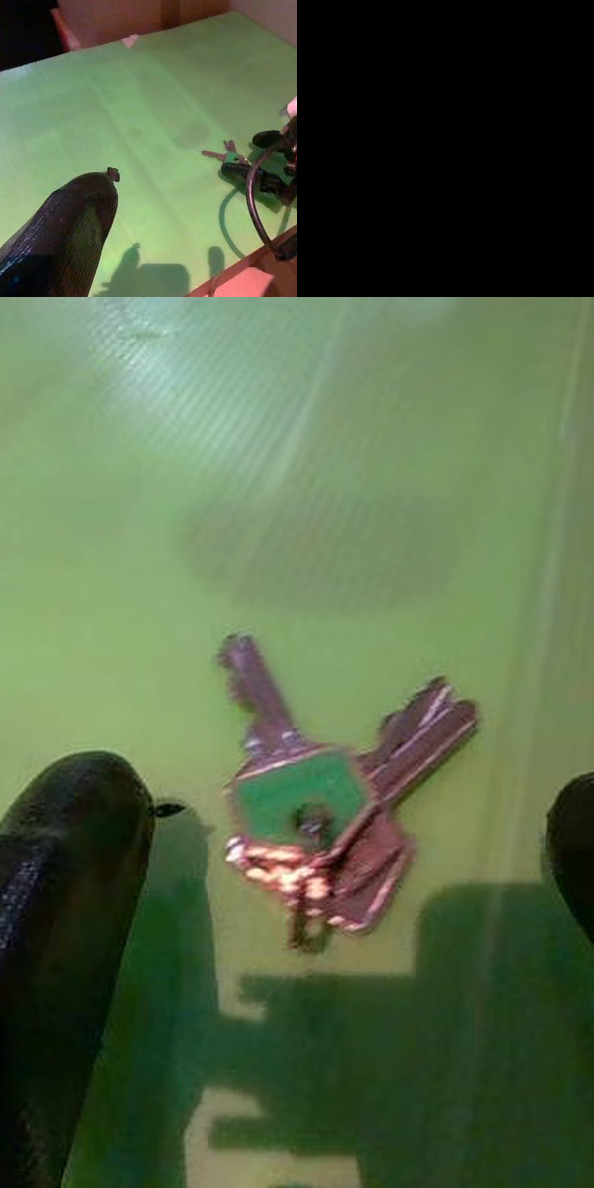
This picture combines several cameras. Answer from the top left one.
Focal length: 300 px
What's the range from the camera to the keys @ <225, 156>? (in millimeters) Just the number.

385

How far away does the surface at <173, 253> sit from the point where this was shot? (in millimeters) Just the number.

301

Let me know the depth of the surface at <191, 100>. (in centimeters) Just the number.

47

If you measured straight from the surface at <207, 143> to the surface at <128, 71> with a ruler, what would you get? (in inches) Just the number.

9

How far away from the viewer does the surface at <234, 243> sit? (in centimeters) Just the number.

30

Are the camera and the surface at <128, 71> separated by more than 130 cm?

No.

